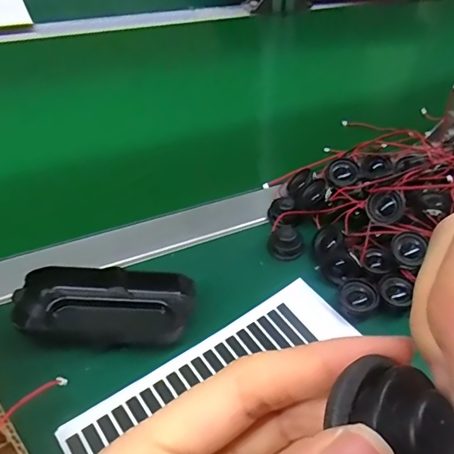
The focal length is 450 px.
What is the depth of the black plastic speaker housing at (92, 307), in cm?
31.3
